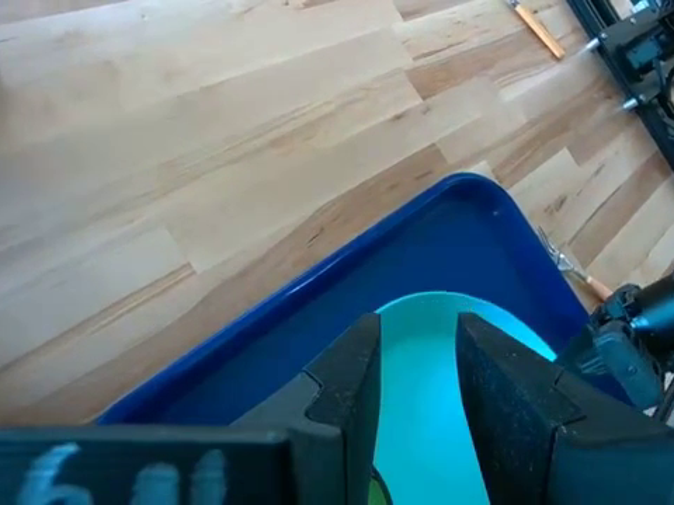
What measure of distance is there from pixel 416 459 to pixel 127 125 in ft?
1.148

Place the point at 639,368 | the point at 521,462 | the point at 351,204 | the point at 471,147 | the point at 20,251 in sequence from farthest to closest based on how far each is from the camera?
the point at 471,147 > the point at 351,204 > the point at 20,251 > the point at 639,368 > the point at 521,462

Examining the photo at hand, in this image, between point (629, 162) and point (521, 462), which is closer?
point (521, 462)

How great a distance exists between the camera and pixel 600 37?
0.645 metres

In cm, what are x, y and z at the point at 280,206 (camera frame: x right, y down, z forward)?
(-4.7, -3.9, 39.4)

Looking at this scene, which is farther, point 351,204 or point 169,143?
point 351,204

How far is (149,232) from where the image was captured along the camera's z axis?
0.349m

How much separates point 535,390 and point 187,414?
0.303 m

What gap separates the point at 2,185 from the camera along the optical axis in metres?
0.322

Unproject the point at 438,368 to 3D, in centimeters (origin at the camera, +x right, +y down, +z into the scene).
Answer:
(9.1, 10.3, 39.7)

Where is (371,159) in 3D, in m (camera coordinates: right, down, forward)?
(0.035, -0.091, 0.444)

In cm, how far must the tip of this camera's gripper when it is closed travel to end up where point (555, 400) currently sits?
4.7

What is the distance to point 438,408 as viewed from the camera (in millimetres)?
388

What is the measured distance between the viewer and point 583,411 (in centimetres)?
5.9

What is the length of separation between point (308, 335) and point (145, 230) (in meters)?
0.146

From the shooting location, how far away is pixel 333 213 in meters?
0.412

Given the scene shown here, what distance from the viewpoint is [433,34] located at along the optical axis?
20.74 inches

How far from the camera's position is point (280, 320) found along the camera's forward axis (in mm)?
364

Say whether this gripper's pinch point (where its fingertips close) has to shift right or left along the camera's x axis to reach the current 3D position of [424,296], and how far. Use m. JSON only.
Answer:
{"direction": "right", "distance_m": 0.054}

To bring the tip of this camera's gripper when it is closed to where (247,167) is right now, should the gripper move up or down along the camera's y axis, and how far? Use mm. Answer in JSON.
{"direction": "up", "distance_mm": 91}

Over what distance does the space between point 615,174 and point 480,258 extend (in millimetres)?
299

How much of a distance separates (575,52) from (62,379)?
726 mm

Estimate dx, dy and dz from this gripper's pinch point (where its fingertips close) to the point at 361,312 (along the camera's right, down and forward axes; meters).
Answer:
(0.001, 0.032, 0.288)

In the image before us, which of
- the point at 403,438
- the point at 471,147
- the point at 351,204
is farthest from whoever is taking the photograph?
the point at 471,147

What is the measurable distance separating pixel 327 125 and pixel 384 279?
156mm

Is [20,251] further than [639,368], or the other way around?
[20,251]

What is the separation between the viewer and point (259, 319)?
1.128 ft
